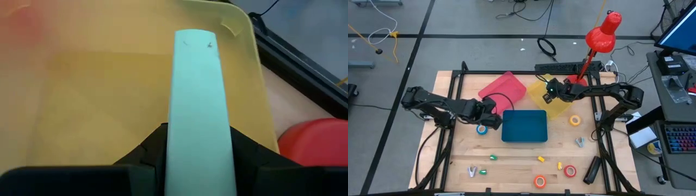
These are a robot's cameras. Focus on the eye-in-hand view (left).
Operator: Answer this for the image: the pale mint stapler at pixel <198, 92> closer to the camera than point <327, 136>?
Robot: yes
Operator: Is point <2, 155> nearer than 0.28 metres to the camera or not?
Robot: yes
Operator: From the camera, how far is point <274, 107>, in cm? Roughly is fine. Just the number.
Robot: 20
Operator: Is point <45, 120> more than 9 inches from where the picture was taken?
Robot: no
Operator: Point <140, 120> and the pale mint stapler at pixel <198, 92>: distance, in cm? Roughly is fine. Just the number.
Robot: 10
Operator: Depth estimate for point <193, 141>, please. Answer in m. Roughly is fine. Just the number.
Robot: 0.07
